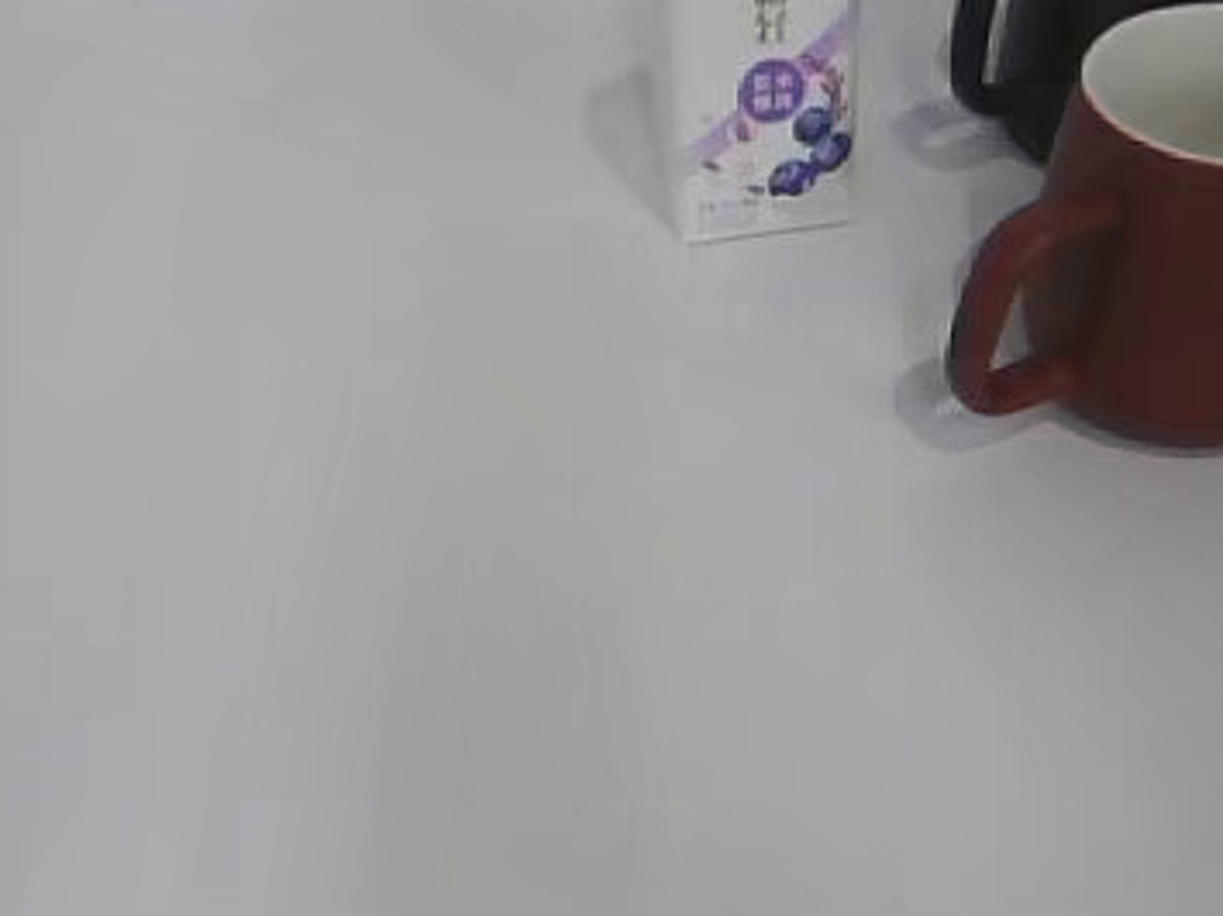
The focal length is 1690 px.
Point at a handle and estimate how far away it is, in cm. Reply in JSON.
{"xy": [1014, 253], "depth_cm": 40.7}
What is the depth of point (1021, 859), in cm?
35.5
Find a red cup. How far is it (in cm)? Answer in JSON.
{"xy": [1200, 259], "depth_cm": 40.0}
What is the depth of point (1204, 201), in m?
0.391
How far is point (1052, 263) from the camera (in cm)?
43.8
